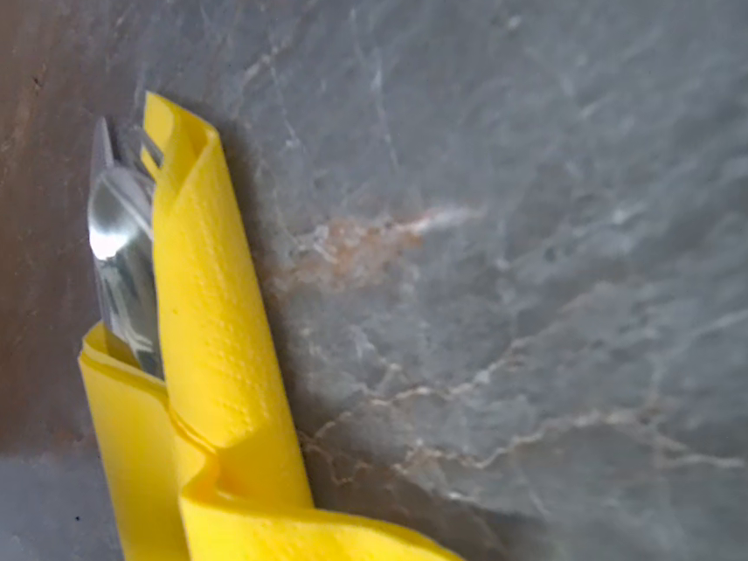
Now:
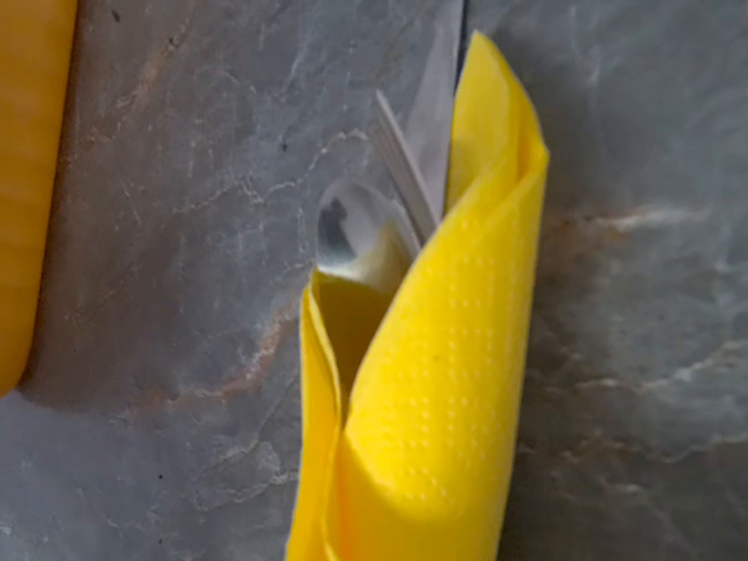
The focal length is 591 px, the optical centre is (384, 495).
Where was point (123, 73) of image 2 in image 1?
[3, 117]
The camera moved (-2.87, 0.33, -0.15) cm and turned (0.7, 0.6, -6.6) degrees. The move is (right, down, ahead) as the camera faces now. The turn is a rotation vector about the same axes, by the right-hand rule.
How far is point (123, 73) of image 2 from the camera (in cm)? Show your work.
In image 1: (3, 117)
Lens distortion: small, but non-square pixels can throw off triangulation
Estimated depth ~ 20.7 cm
